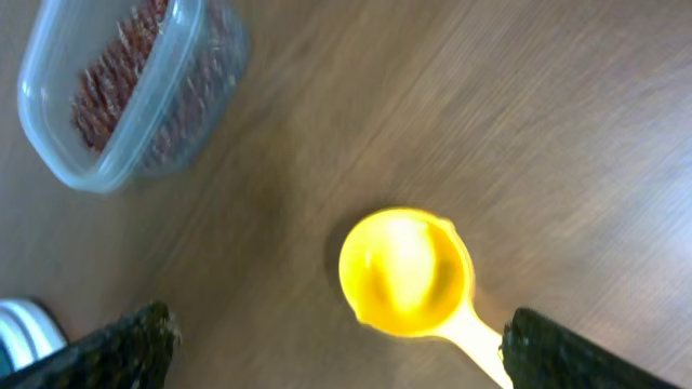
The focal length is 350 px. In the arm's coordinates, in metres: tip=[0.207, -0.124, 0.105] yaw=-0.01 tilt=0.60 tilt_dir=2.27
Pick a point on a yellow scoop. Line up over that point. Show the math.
Yellow scoop: at (404, 260)
Going straight down, the gripper lands at: (424, 259)
Gap right in the picture ≈ -0.012 m
Gap up in the picture ≈ -0.002 m
Picture right, in the arm's axes = (cos(yaw), sin(yaw)) = (cos(-0.01), sin(-0.01)) = (1.000, -0.010)
Picture up, in the arm's axes = (-sin(yaw), cos(yaw)) = (0.010, 1.000)
Move = gap right · picture right + gap up · picture up = -0.012 · (1.000, -0.010) + (-0.002) · (0.010, 1.000) = (-0.012, -0.002) m
Goal = tip + move = (0.207, -0.124) + (-0.012, -0.002) = (0.195, -0.126) m
Distance to move = √((-0.012)² + (-0.002)²) = 0.012 m
Already lined up (within 0.02 m)? 0.012 < 0.02, so yes
